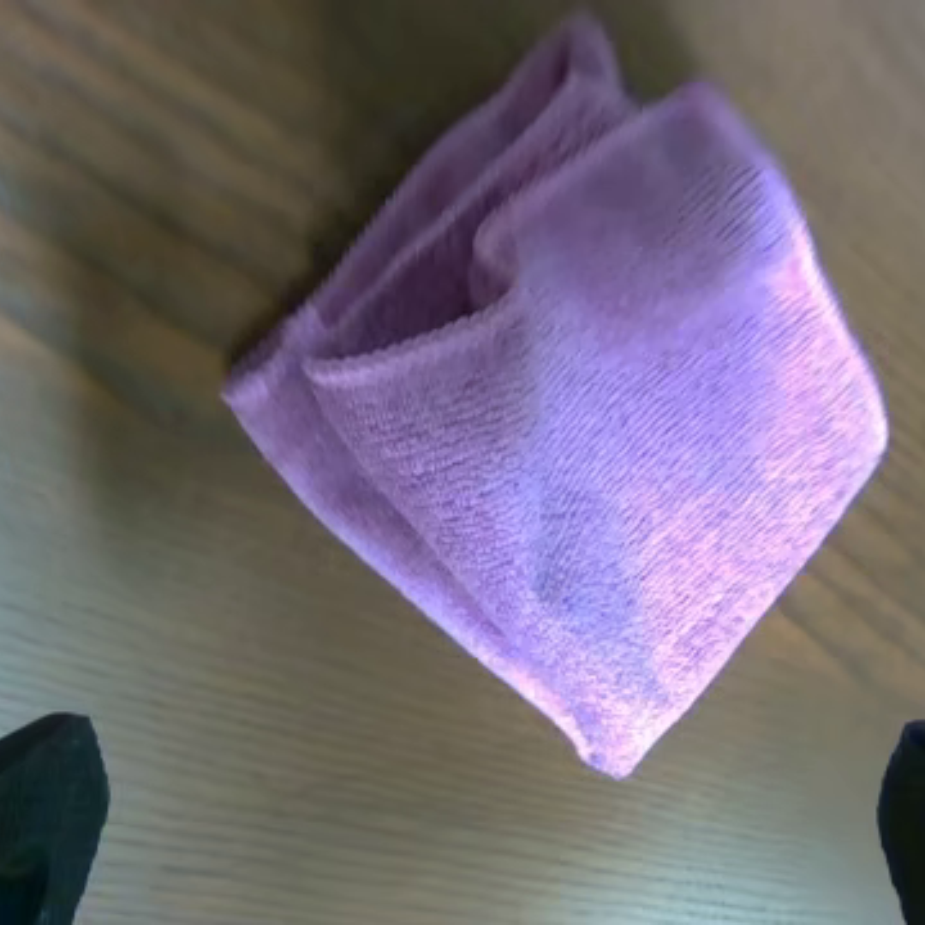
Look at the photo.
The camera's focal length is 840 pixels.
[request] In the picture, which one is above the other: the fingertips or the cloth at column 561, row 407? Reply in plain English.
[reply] In the picture, the cloth at column 561, row 407 is above the fingertips.
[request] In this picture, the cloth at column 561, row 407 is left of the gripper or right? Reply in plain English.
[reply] The lateral correction needed for the cloth at column 561, row 407 is to the right.
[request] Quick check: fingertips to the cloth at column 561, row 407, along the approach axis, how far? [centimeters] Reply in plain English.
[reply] Along the tool axis, the cloth at column 561, row 407 sits beyond the tool tip by 9.8 centimeters.
